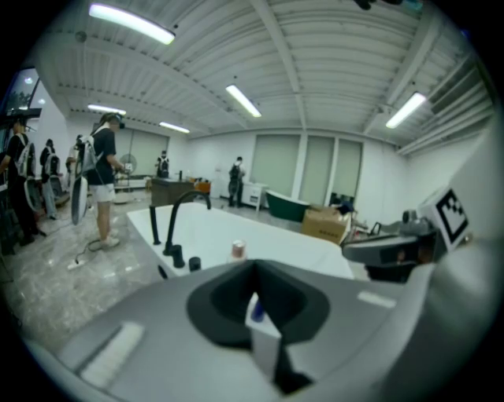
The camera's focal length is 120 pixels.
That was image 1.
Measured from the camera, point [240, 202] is 363 cm away.
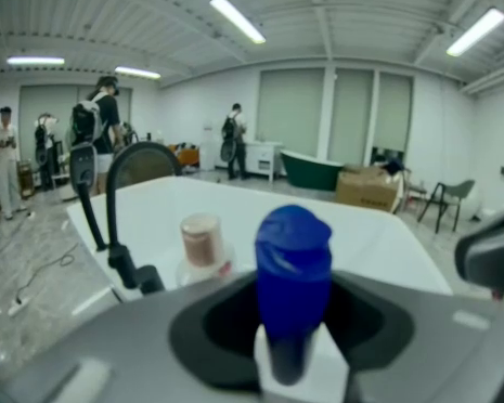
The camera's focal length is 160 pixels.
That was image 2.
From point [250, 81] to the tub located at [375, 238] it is 399 cm.
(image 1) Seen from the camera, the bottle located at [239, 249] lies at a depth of 23 cm.
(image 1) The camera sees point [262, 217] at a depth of 304 cm.
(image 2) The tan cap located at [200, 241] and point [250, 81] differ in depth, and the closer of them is the tan cap located at [200, 241].
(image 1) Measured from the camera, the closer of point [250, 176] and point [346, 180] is point [346, 180].
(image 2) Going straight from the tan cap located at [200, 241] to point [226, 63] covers 459 cm.
